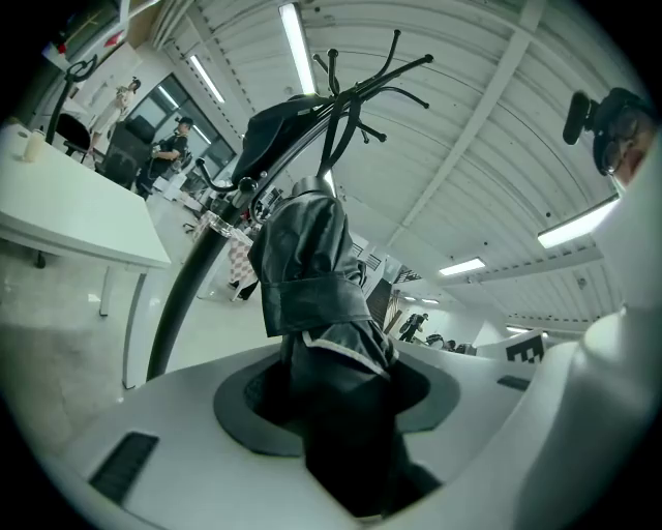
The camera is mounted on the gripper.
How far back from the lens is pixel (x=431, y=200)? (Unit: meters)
Approx. 2.021 m

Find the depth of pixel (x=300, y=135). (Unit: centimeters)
Approx. 25.5 cm

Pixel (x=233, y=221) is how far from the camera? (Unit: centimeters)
Approx. 26.0 cm

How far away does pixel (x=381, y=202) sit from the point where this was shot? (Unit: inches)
Approx. 114.2 in

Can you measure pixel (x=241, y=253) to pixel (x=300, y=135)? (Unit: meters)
Approx. 1.543 m

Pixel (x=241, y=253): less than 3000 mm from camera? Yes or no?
Yes

